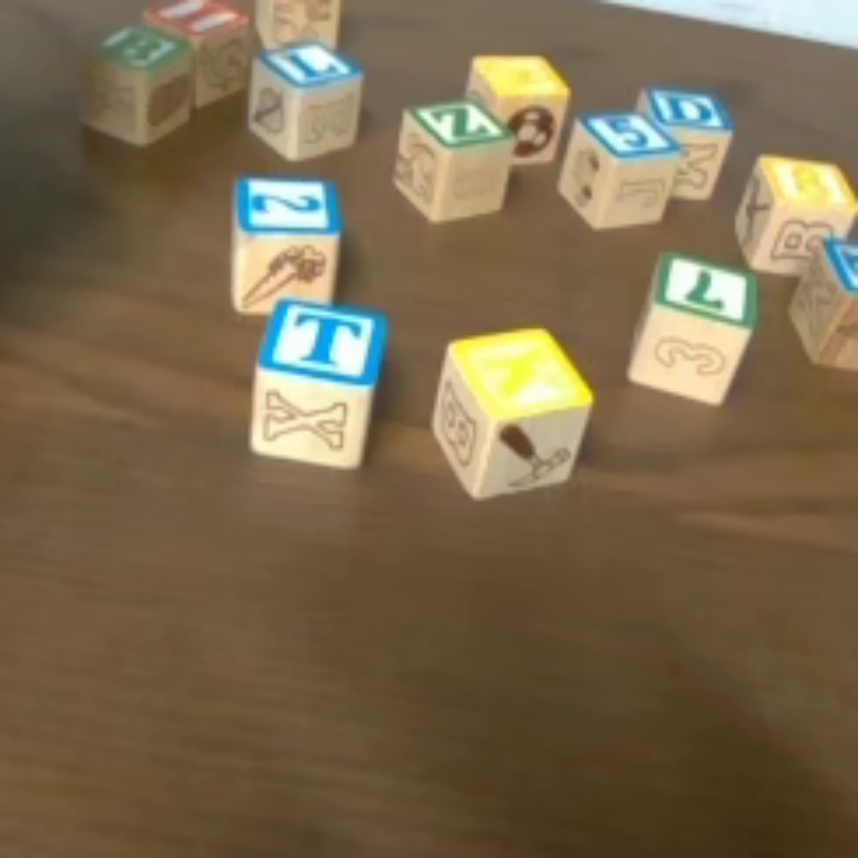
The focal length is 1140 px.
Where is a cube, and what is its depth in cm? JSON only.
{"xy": [509, 397], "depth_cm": 28.4}
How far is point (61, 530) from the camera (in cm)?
27.0
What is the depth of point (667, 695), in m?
0.258
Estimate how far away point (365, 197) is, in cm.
40.0
